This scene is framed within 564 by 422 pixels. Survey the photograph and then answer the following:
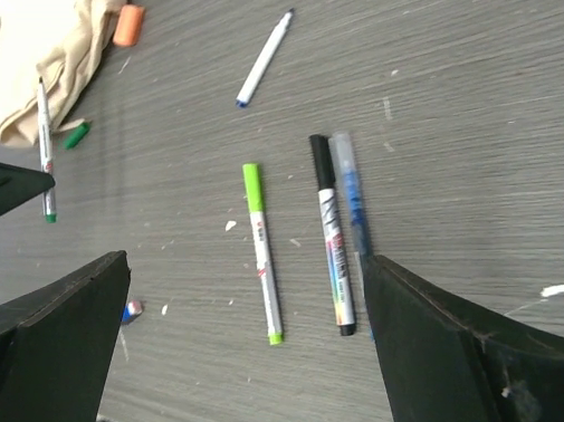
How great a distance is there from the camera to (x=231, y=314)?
35.4cm

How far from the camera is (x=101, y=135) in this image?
0.481m

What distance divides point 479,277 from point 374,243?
2.58 inches

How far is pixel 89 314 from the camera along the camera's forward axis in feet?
0.364

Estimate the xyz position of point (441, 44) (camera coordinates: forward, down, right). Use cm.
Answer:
(28.6, -10.7, 10.1)

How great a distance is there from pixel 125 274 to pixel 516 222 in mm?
213

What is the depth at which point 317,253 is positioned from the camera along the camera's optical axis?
0.318m

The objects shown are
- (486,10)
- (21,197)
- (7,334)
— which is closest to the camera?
(7,334)

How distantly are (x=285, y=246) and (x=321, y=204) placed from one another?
45 millimetres

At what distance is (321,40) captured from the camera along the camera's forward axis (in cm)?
33.5

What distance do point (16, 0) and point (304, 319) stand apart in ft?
1.783

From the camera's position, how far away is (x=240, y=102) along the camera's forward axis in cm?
36.4

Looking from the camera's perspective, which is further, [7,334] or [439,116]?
[439,116]

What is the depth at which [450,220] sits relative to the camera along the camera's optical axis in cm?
27.1

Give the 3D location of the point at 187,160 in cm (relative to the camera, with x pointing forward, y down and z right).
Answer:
(40.1, -4.7, -8.8)

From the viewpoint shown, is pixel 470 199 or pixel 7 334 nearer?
pixel 7 334

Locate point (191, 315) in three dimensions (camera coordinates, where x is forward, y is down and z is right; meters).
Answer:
(0.378, 0.091, -0.079)

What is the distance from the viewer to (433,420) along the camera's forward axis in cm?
9.6

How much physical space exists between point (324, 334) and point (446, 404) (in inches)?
8.79

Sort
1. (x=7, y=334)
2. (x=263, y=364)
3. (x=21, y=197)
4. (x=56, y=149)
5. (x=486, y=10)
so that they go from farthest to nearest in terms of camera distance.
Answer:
1. (x=56, y=149)
2. (x=21, y=197)
3. (x=263, y=364)
4. (x=486, y=10)
5. (x=7, y=334)

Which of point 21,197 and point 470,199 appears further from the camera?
point 21,197

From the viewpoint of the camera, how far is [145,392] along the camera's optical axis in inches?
15.71

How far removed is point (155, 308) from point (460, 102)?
0.305 meters
